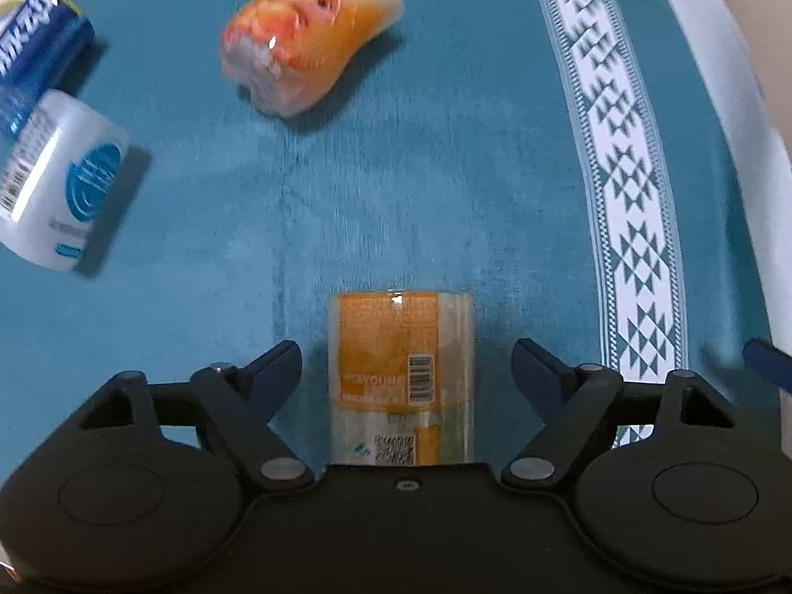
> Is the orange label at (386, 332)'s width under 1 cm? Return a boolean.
false
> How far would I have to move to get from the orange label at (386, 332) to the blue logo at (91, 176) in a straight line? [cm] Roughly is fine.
15 cm
